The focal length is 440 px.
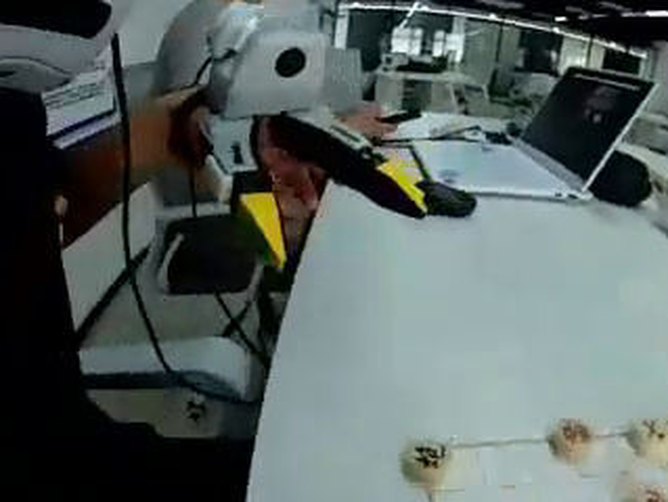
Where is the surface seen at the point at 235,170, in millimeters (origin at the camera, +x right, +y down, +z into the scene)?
(-60, -49, 260)

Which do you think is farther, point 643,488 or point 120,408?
point 120,408

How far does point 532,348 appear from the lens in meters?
0.317

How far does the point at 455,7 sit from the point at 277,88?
6829mm

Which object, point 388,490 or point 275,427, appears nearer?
point 388,490

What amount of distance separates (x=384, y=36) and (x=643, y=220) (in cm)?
635.1

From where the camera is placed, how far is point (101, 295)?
1842 millimetres

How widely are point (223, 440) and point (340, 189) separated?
0.398m

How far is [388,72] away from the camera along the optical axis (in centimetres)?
536.7

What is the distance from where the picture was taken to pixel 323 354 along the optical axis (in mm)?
323

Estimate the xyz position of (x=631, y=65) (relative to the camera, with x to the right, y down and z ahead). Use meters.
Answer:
(3.888, -2.991, 4.995)

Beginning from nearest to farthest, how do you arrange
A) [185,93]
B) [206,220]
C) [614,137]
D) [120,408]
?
[185,93] → [614,137] → [206,220] → [120,408]

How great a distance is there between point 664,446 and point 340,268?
0.330 meters

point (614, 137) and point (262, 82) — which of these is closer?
point (262, 82)

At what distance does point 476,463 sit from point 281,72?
0.277m

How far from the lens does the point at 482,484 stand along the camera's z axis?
208mm

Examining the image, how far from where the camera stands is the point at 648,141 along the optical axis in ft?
15.979

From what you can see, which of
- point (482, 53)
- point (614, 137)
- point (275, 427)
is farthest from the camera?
point (482, 53)

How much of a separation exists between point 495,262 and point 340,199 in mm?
252

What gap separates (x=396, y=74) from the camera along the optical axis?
5279 mm

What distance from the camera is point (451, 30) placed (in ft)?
18.972

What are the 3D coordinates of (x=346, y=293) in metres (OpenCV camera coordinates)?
(0.012, 0.039, 0.401)

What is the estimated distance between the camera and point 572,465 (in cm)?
21.0
